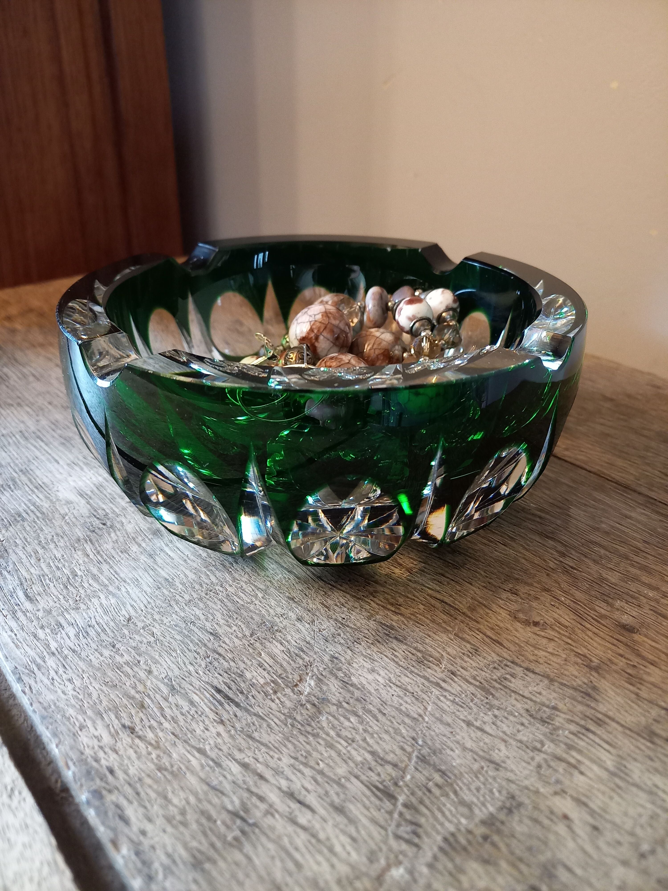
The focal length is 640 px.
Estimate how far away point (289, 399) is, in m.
0.191
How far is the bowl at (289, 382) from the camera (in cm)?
22.2
